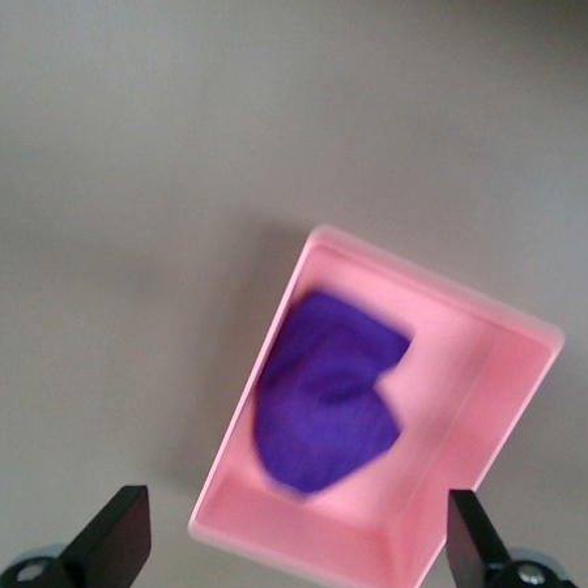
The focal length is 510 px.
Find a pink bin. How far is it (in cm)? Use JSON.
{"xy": [367, 539], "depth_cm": 59.9}
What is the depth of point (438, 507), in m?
0.542
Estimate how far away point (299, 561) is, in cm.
53.1
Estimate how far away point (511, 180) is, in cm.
50.5
